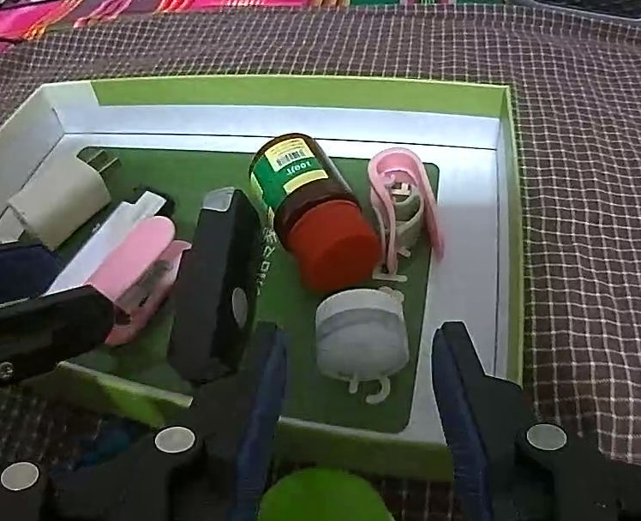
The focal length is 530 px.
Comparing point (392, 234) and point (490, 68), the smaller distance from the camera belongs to point (392, 234).
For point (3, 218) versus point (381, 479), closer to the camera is point (381, 479).
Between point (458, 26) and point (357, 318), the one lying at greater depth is point (458, 26).
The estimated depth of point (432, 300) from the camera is 17.9 centimetres.
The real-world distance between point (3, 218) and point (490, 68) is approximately 27.3 centimetres.
